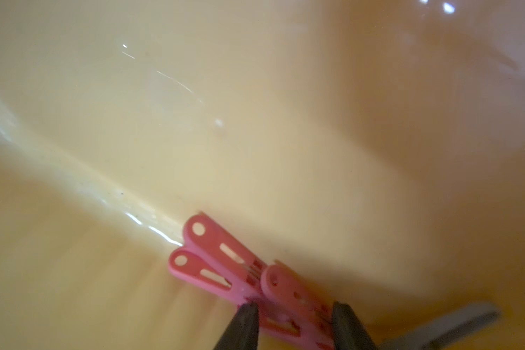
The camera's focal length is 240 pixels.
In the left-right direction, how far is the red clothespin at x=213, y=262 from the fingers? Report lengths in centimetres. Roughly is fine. 3 left
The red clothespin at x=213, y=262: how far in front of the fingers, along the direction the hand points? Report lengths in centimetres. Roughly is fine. 1
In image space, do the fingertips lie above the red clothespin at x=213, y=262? no
